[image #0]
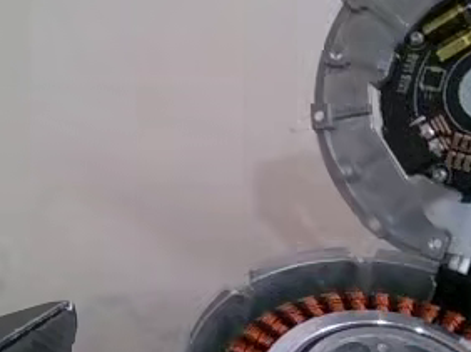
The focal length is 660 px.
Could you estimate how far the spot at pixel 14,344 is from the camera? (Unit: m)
Roughly 0.076 metres from the viewpoint.

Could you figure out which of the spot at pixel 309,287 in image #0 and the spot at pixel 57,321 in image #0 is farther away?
The spot at pixel 309,287 in image #0 lies farther out.

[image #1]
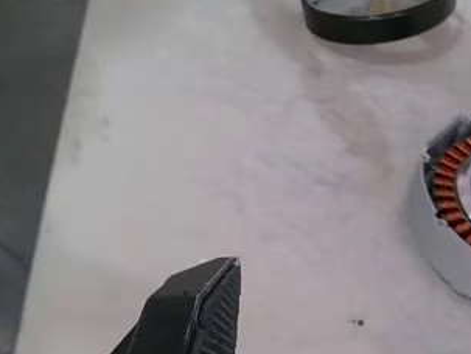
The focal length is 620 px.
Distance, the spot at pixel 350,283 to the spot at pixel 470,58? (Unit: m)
Around 0.165 metres, point to point.

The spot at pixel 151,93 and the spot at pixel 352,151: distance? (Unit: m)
Close to 0.102 metres.

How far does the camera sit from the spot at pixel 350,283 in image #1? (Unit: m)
Its depth is about 0.232 metres.

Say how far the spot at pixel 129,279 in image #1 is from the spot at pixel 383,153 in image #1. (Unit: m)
About 0.127 metres, straight-line.

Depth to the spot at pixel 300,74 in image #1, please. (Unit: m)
Estimated at 0.319 metres.

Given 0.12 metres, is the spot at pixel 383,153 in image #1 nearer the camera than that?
no

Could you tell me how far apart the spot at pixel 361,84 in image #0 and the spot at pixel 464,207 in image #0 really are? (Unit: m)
It comes to 0.042 metres.

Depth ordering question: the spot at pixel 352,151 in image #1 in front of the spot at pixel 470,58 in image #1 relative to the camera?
yes

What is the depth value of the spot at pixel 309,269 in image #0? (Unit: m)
0.175 metres from the camera.

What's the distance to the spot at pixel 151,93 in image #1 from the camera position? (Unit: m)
0.309 metres, roughly.

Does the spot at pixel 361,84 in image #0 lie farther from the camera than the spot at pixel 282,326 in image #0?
yes

